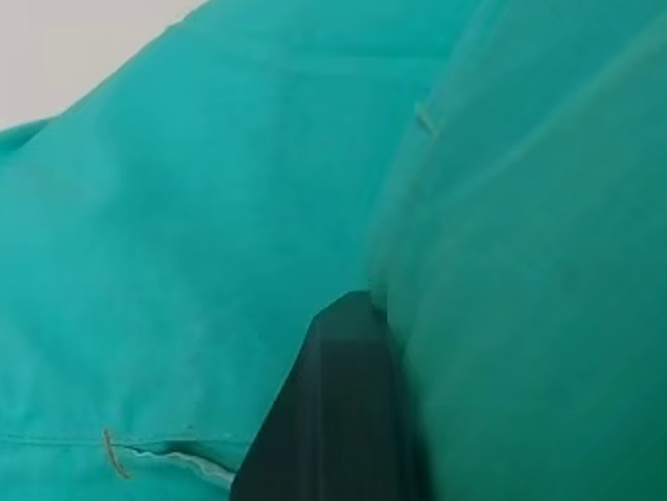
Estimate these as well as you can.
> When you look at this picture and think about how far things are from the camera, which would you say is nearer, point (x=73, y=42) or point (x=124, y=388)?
Depth-wise, of point (x=73, y=42) and point (x=124, y=388), the nearer is point (x=124, y=388).
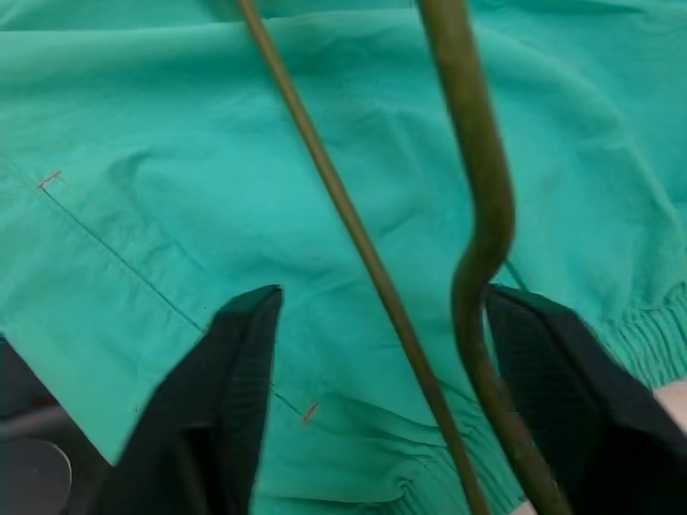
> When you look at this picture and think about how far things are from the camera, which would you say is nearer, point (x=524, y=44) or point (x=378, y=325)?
Depth-wise, of point (x=524, y=44) and point (x=378, y=325), the nearer is point (x=378, y=325).
